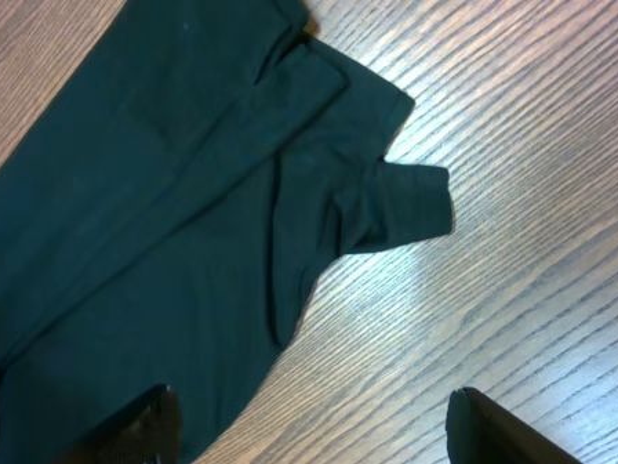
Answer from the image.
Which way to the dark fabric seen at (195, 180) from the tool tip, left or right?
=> Left
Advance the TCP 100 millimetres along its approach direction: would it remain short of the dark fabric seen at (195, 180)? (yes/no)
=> Yes
